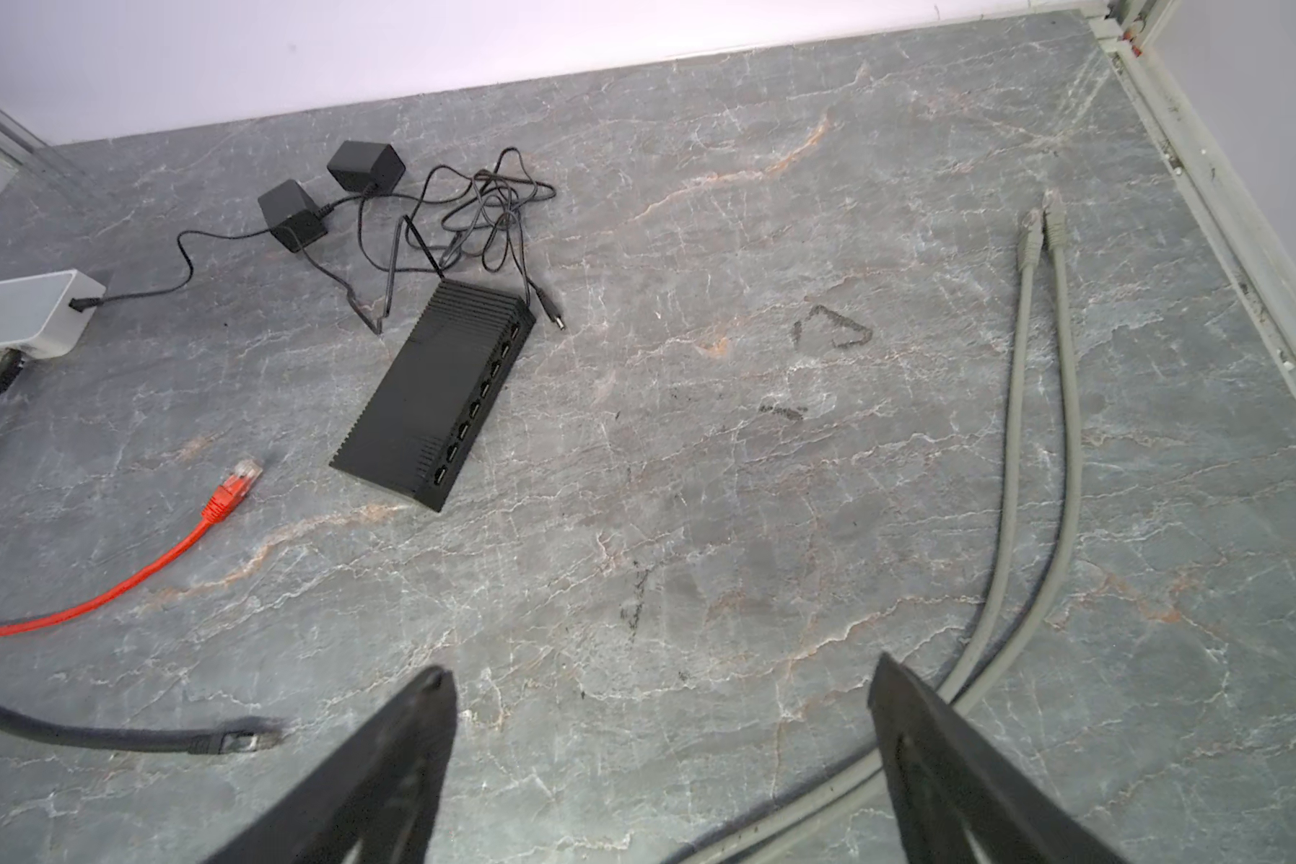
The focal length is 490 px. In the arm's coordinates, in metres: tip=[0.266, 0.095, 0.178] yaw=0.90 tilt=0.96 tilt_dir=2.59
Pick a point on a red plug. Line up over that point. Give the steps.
Red plug: pixel (234, 483)
Going straight down, the gripper lands at: (714, 688)
Gap right in the picture ≈ -0.305 m
Gap up in the picture ≈ 0.112 m
Picture right, in the arm's axes = (cos(yaw), sin(yaw)) = (cos(0.90), sin(0.90)) = (0.622, 0.783)
Picture up, in the arm's axes = (-sin(yaw), cos(yaw)) = (-0.783, 0.622)
Move = gap right × picture right + gap up × picture up = -0.305 × (0.622, 0.783) + 0.112 × (-0.783, 0.622) = (-0.277, -0.169) m
New position = tip + move = (0.266, 0.095) + (-0.277, -0.169) = (-0.011, -0.074) m
Length of the move = √((-0.277)² + (-0.169)²) = 0.324 m
Already lined up (within 0.02 m)? 0.324 ≥ 0.02, so no
